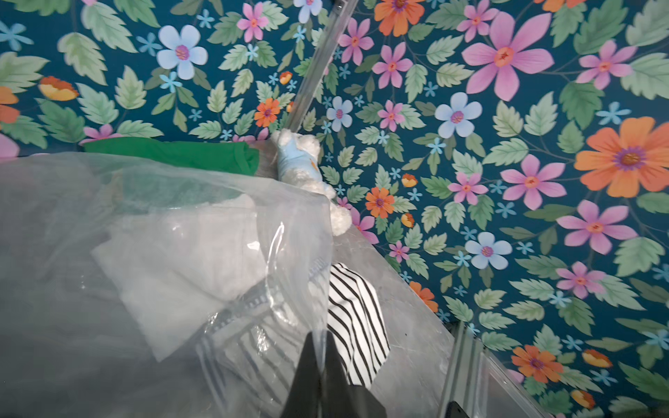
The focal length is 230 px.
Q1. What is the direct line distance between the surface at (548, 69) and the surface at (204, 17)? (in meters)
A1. 0.602 meters

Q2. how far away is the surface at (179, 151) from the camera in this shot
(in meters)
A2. 0.477 meters

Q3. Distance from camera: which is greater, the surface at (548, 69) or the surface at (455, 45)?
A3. The surface at (455, 45)

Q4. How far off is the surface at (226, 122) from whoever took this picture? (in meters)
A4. 0.589 meters

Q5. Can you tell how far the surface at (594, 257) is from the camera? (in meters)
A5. 0.432 meters

